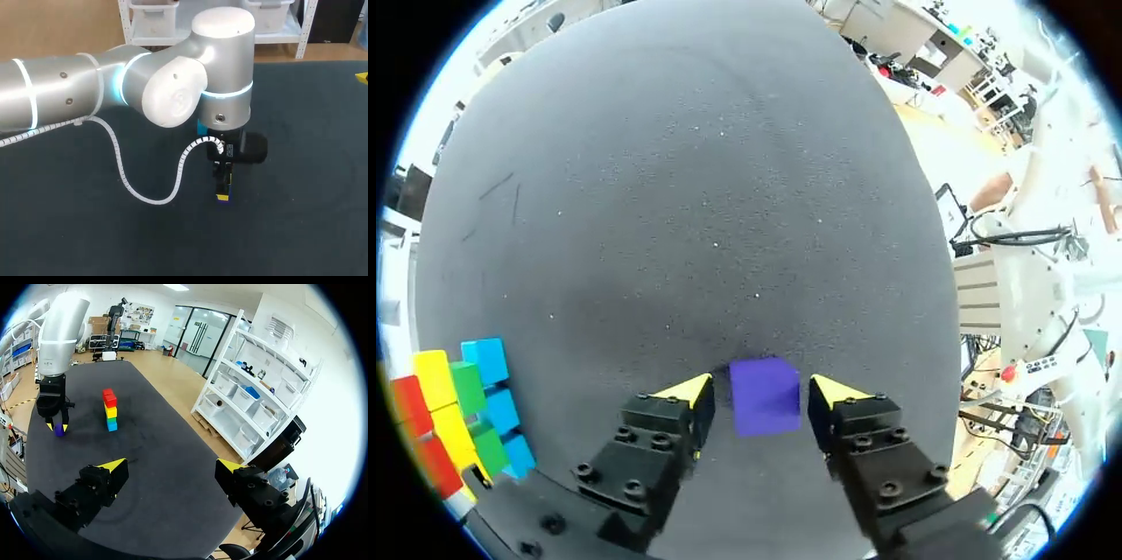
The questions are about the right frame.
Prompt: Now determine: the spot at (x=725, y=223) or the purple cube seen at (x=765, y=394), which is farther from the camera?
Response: The spot at (x=725, y=223).

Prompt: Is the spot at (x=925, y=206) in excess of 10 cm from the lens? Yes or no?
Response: Yes.

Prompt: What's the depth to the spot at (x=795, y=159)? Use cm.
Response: 14.5 cm.

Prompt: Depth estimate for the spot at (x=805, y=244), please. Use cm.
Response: 14.0 cm.

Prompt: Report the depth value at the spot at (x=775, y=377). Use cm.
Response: 10.0 cm.

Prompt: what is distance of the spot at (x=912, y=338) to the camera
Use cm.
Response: 14.8 cm.

